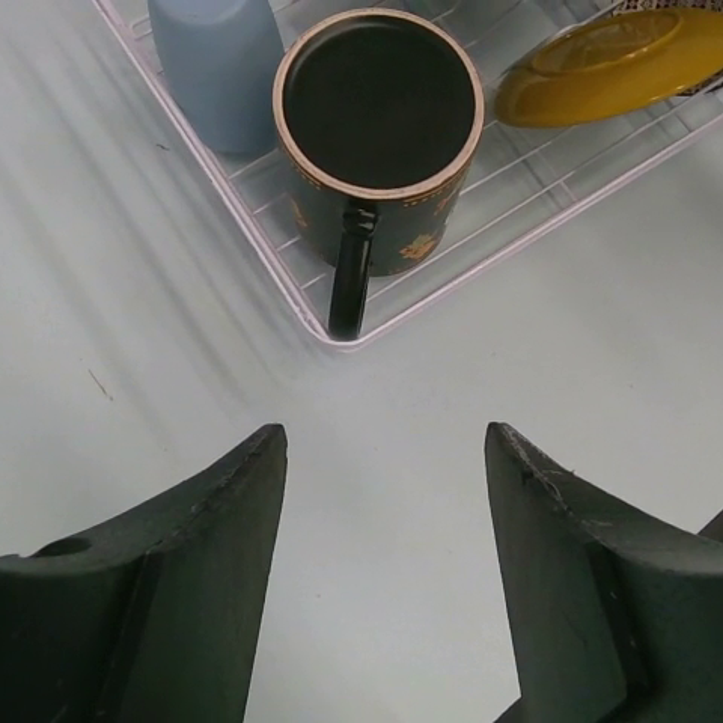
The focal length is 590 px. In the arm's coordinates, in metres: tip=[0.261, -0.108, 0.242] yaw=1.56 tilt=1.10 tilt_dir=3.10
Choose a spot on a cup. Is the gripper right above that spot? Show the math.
Cup: pixel (377, 94)
Spot straight below the gripper: (364, 474)
Offset right in the picture ~ 0.002 m
Offset up in the picture ~ 0.177 m
Picture right, in the arm's axes = (cos(yaw), sin(yaw)) = (cos(1.56), sin(1.56)) = (0.011, 1.000)
Picture up, in the arm's axes = (-sin(yaw), cos(yaw)) = (-1.000, 0.011)
Move = offset right * picture right + offset up * picture up = 0.002 * (0.011, 1.000) + 0.177 * (-1.000, 0.011) = (-0.177, 0.004) m
New position = tip + move = (0.261, -0.108) + (-0.177, 0.004) = (0.084, -0.104) m
Distance to move = sqrt((-0.177)**2 + 0.004**2) = 0.177 m
Lined up (within 0.02 m)? 0.177 >= 0.02, so no
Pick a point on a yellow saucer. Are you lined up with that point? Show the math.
Yellow saucer: pixel (628, 61)
Spot straight below the gripper: (364, 474)
Offset right in the picture ~ 0.145 m
Offset up in the picture ~ 0.224 m
Picture right, in the arm's axes = (cos(yaw), sin(yaw)) = (cos(1.56), sin(1.56)) = (0.011, 1.000)
Picture up, in the arm's axes = (-sin(yaw), cos(yaw)) = (-1.000, 0.011)
Move = offset right * picture right + offset up * picture up = 0.145 * (0.011, 1.000) + 0.224 * (-1.000, 0.011) = (-0.222, 0.147) m
New position = tip + move = (0.261, -0.108) + (-0.222, 0.147) = (0.039, 0.039) m
Distance to move = sqrt((-0.222)**2 + 0.147**2) = 0.266 m
Lined up (within 0.02 m)? 0.266 >= 0.02, so no
